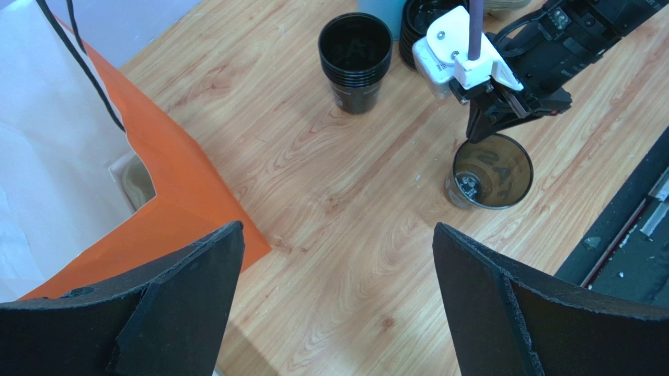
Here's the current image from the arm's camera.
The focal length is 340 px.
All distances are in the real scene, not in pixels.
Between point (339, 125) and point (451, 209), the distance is 20.1 cm.
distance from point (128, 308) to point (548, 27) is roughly 30.7 cm
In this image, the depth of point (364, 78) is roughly 40.5 cm.
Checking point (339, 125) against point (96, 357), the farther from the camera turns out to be point (339, 125).
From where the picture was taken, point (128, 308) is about 6.9 cm away.
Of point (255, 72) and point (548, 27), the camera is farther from point (255, 72).
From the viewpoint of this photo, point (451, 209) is 46.1 cm away.
